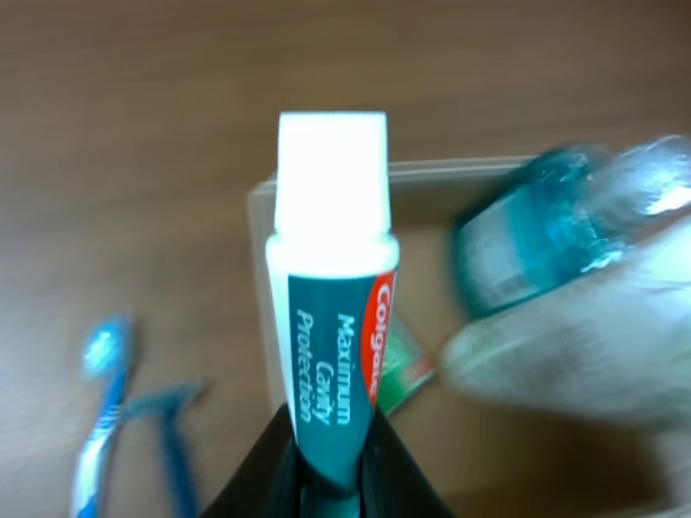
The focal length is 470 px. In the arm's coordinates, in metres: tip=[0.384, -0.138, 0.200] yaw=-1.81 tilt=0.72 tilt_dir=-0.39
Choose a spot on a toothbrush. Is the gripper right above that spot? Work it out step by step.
Toothbrush: at (108, 346)
Spot straight below the gripper: (330, 425)
Offset right in the picture ≈ -0.114 m
Offset up in the picture ≈ 0.028 m
Picture right, in the arm's axes = (cos(yaw), sin(yaw)) = (cos(-1.81), sin(-1.81)) = (-0.237, -0.972)
Picture up, in the arm's axes = (-sin(yaw), cos(yaw)) = (0.972, -0.237)
Move = offset right × picture right + offset up × picture up = -0.114 × (-0.237, -0.972) + 0.028 × (0.972, -0.237) = (0.054, 0.104) m
New position = tip + move = (0.384, -0.138) + (0.054, 0.104) = (0.438, -0.034) m
Distance to move = √(0.054² + 0.104²) = 0.117 m
Lined up (within 0.02 m)? 0.117 ≥ 0.02, so no
